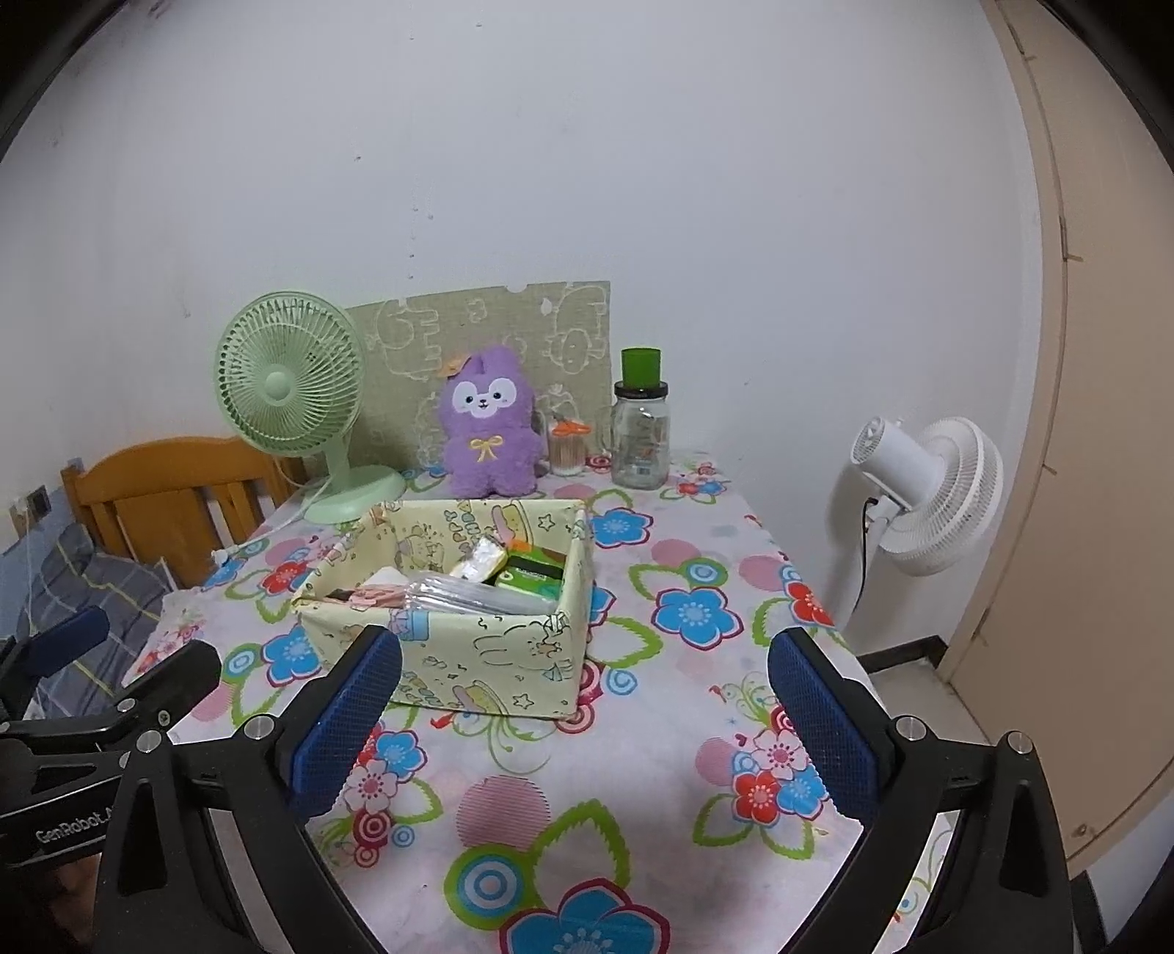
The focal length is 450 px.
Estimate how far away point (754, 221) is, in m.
0.571
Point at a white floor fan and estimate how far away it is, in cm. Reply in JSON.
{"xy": [928, 495], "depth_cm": 56.9}
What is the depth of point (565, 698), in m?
0.270
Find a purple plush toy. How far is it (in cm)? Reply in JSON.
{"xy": [487, 425], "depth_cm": 58.3}
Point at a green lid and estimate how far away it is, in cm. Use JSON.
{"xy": [641, 368], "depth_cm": 54.9}
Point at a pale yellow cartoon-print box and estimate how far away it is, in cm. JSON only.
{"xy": [469, 652], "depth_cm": 25.2}
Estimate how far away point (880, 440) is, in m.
0.574
